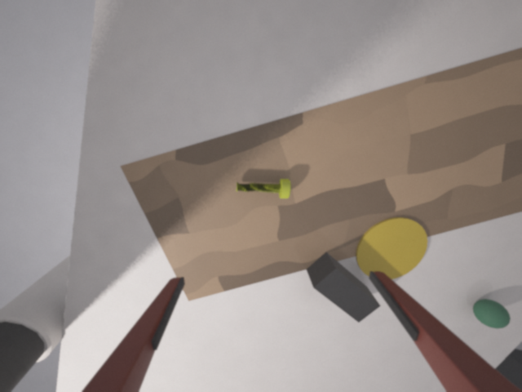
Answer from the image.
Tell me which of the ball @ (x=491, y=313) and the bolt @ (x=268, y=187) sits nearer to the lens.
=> The bolt
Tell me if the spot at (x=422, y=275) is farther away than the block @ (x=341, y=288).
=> Yes
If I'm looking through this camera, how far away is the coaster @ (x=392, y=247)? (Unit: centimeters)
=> 30.7 cm
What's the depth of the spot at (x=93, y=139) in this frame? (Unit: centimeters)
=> 24.2 cm
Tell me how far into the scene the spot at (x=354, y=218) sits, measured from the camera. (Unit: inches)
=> 11.5 in
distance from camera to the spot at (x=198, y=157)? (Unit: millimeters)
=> 254 mm
